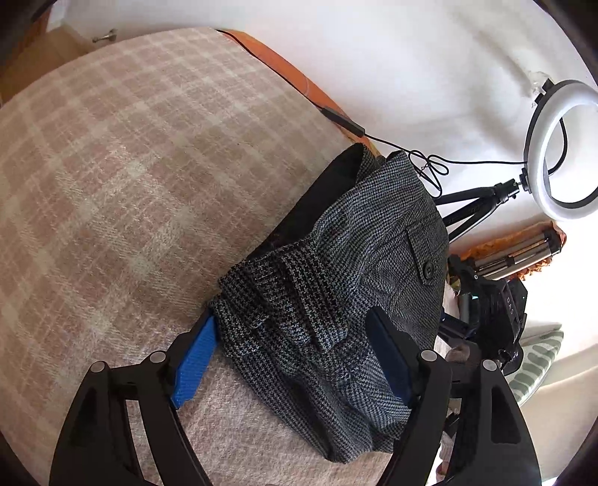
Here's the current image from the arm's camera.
Q1. Find the depth of point (x=345, y=73). [cm]
A1. 29.1

Q2. the depth at the beige plaid blanket at (x=131, y=168) in cm?
A2. 10.9

Q3. Distance between point (x=357, y=355) and point (x=293, y=195) please
[cm]
A3. 12.9

Q4. Of point (x=284, y=302) and point (x=135, y=369), which is a longer way from the camera?
A4. point (x=284, y=302)

Q5. closer one? point (x=379, y=411) / point (x=293, y=195)
A5. point (x=379, y=411)

Q6. What's the as-the-crow-flies distance from the beige plaid blanket at (x=131, y=168) to point (x=234, y=349) in cm?
A6. 12.2

Q7. How far off is point (x=234, y=349) from whoever took this picture in cm?
A7. 10.6

